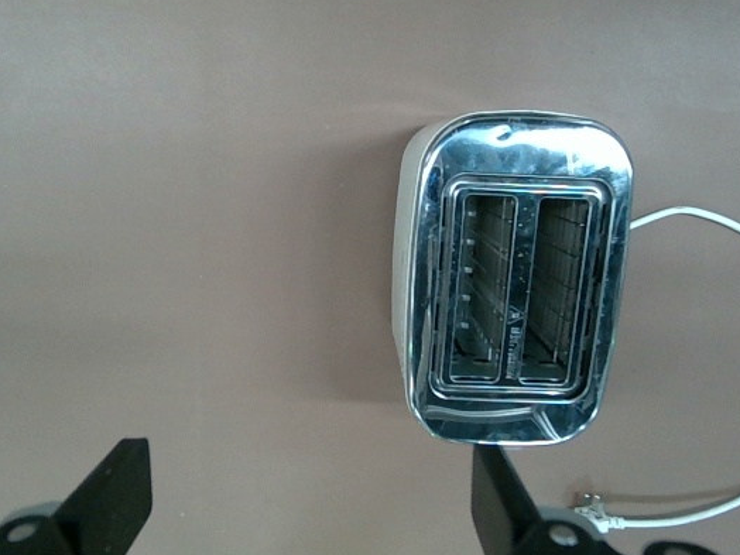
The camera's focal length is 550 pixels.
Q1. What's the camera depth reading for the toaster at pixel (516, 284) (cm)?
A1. Approx. 39.8 cm

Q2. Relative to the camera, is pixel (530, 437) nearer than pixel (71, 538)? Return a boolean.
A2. False

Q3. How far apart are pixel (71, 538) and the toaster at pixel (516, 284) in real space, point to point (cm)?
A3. Approx. 33.4 cm

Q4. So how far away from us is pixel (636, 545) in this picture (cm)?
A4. Approx. 65.7 cm

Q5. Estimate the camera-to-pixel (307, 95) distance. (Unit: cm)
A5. Approx. 52.7 cm

